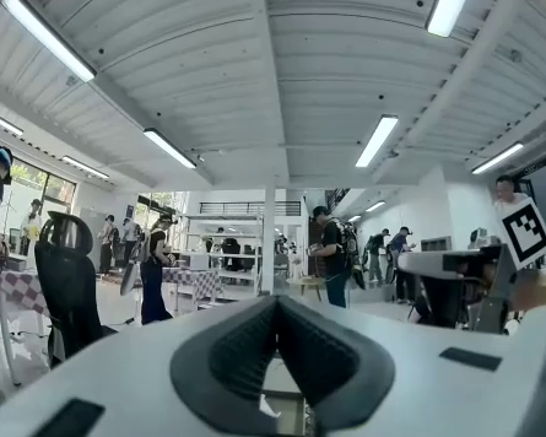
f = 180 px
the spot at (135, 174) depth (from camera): 373.1 cm.
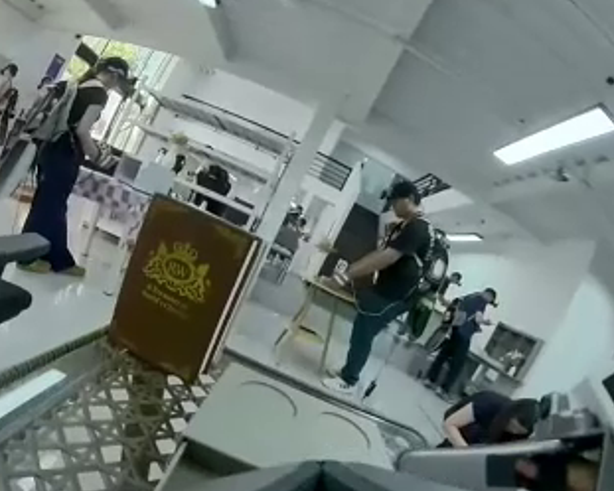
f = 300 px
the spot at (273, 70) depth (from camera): 365.5 cm.
